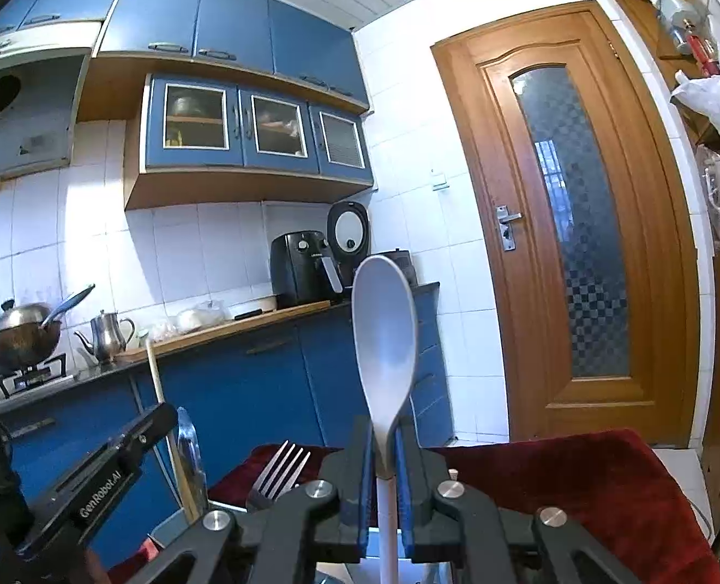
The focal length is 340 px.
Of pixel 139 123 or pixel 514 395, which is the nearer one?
pixel 139 123

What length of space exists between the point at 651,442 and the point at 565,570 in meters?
1.481

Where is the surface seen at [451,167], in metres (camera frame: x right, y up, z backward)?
(0.388, 0.555, -1.355)

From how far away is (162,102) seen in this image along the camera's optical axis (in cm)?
84.1

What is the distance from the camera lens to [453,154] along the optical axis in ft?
4.401

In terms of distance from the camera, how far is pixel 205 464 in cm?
63.6

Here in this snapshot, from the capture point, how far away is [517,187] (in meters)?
1.167

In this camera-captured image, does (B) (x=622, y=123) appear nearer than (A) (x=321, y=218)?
Yes

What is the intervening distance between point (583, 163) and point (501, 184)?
0.353 m

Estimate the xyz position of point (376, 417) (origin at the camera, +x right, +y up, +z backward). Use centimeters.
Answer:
(0.6, -4.4, -11.3)

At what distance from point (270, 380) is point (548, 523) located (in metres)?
0.831

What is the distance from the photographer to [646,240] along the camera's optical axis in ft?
2.849

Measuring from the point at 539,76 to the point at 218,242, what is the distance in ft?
4.876

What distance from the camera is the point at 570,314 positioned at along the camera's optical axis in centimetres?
109.5

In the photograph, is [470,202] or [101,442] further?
[470,202]

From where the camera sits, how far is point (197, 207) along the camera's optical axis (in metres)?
1.229

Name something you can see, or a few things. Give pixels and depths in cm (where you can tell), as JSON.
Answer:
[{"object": "long white plastic spoon", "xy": [385, 337]}, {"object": "fork", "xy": [281, 473], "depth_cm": 18.8}, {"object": "dark red velvet cloth", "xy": [571, 485], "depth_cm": 24.5}, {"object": "black air fryer", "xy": [300, 266], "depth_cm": 119.3}]

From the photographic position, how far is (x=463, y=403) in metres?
1.461
